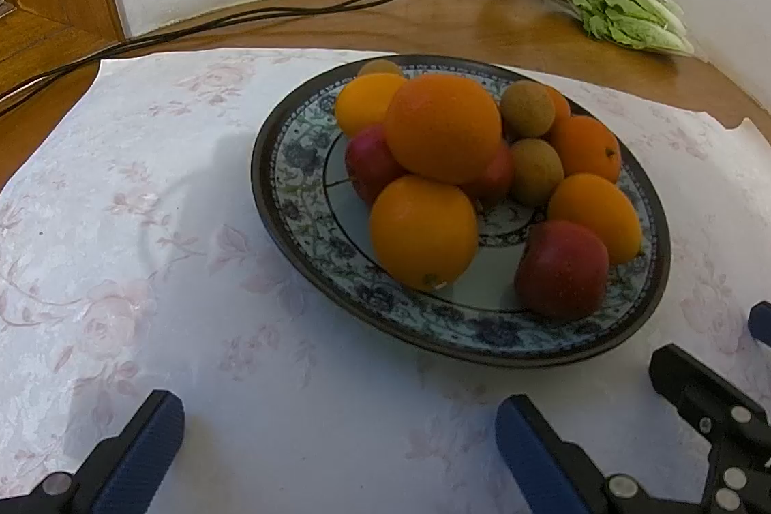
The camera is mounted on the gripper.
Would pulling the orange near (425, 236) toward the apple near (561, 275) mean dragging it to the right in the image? yes
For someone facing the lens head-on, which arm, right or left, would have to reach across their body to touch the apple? right
